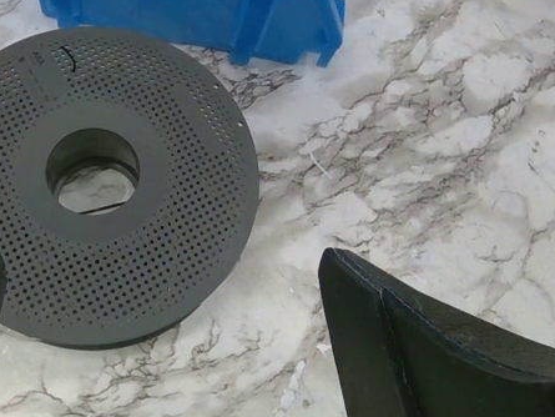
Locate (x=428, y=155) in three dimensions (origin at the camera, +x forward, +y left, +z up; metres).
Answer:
(0.450, -0.117, 0.042)

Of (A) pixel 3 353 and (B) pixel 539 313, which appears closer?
(A) pixel 3 353

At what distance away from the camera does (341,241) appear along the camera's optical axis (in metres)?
0.408

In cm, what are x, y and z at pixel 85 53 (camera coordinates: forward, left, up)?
(32.5, 12.1, 9.9)

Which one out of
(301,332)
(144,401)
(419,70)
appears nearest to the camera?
(144,401)

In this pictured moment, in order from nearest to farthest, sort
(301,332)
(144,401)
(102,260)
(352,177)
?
(102,260) < (144,401) < (301,332) < (352,177)

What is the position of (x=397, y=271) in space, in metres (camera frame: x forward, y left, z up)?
(0.412, -0.085, -0.045)

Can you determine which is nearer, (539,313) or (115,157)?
(115,157)

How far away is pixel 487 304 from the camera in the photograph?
0.423 m

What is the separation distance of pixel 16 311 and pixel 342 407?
8.64 inches

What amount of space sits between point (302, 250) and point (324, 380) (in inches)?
3.51

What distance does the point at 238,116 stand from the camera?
33.9 cm

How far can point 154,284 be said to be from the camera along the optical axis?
0.295 metres

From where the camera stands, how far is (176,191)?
31.5 centimetres

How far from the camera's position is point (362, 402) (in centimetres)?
12.3

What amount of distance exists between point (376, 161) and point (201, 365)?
0.204 metres

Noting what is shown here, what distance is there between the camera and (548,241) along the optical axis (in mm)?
454

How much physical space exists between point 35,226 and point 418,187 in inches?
11.30

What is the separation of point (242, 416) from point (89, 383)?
0.101 metres

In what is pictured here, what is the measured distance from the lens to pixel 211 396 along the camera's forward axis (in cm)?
35.0

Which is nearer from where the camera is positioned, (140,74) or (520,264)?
(140,74)

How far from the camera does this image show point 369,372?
0.384 feet

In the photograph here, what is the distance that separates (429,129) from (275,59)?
0.137 m
